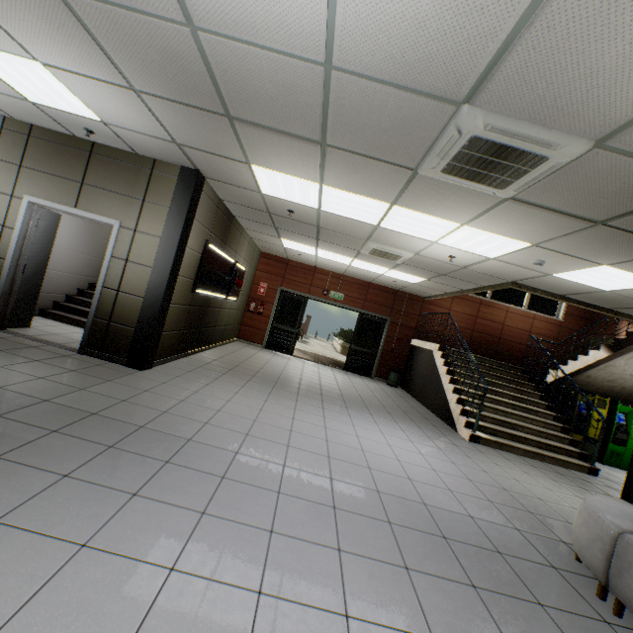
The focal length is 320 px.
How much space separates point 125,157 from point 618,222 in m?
6.54

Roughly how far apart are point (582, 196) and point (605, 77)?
1428 millimetres

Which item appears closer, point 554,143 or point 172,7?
point 172,7

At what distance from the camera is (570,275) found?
505 cm

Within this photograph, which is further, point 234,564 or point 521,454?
point 521,454

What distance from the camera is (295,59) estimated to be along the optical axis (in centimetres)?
229

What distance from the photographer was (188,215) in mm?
5047

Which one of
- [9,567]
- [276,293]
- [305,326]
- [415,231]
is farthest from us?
[305,326]

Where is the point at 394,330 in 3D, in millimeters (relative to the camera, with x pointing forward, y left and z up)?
(11289, -2769, -512)

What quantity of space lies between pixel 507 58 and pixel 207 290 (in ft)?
20.0

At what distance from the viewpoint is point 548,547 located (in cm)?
309

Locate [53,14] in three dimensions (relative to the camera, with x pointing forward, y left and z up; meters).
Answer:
(2.49, 2.07, 2.38)

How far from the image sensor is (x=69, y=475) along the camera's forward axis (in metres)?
2.25

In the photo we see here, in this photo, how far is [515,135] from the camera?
234 cm

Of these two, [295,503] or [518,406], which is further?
[518,406]

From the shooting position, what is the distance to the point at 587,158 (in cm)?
244

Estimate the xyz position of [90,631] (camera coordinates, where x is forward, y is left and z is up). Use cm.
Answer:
(135, 96, -134)

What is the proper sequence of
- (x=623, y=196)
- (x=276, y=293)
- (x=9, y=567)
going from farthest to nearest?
1. (x=276, y=293)
2. (x=623, y=196)
3. (x=9, y=567)

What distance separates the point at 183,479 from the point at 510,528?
3268 millimetres

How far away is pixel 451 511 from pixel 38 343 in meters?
6.15

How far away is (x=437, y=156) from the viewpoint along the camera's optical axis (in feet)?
9.37

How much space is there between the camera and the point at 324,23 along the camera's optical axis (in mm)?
1929

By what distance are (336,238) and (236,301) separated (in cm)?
413
